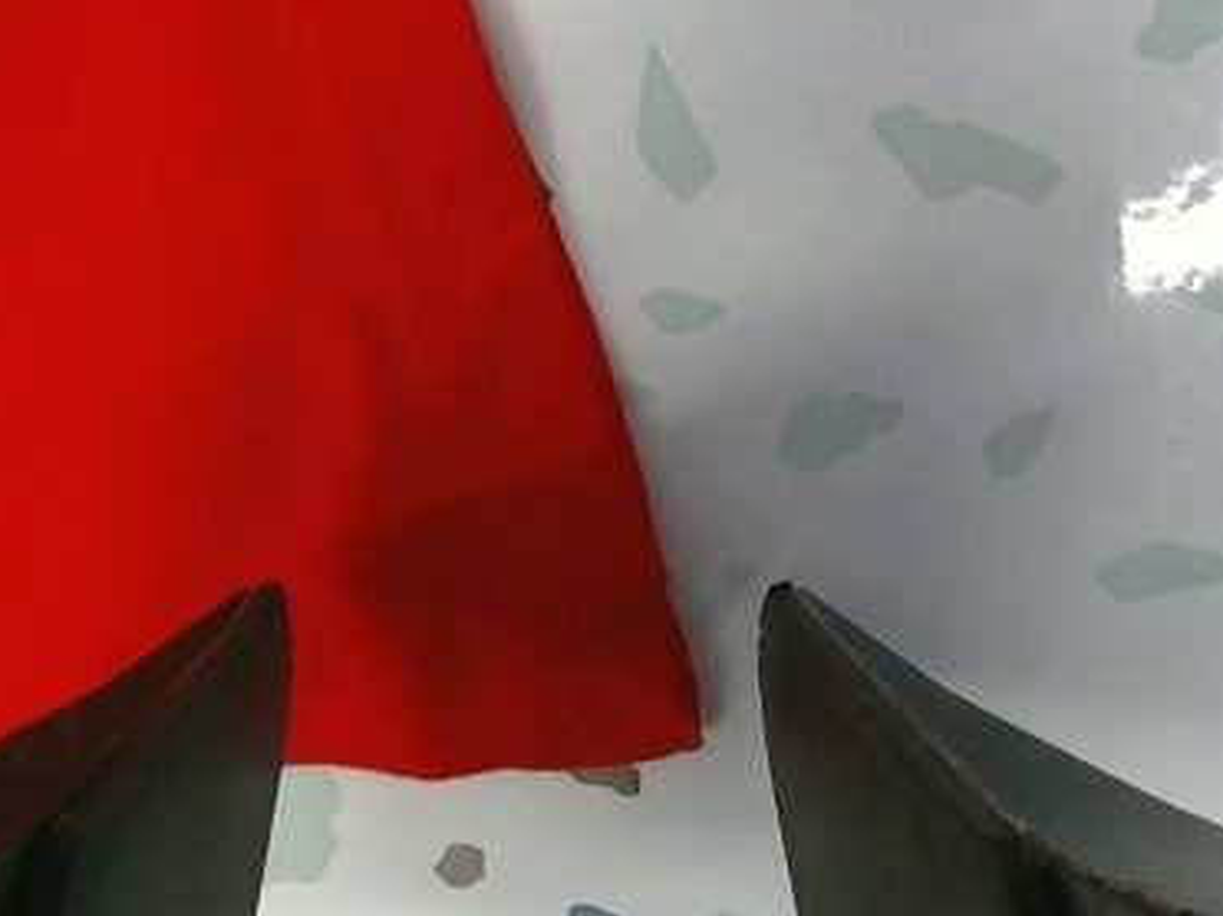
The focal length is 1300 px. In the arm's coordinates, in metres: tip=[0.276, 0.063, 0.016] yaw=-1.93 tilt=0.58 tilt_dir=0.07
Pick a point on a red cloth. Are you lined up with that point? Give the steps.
Red cloth: at (4, 245)
Going straight down, the gripper lands at: (539, 592)
Offset right in the image ≈ -0.067 m
Offset up in the image ≈ 0.039 m
Image right, in the arm's axes = (cos(yaw), sin(yaw)) = (cos(-1.93), sin(-1.93)) = (-0.352, -0.936)
Image up, in the arm's axes = (-sin(yaw), cos(yaw)) = (0.936, -0.352)
Move = offset right * image right + offset up * image up = -0.067 * (-0.352, -0.936) + 0.039 * (0.936, -0.352) = (0.060, 0.049) m
New position = tip + move = (0.276, 0.063) + (0.060, 0.049) = (0.336, 0.112) m
Distance to move = sqrt(0.060^2 + 0.049^2) = 0.077 m
Lined up (within 0.02 m)? 0.077 >= 0.02, so no
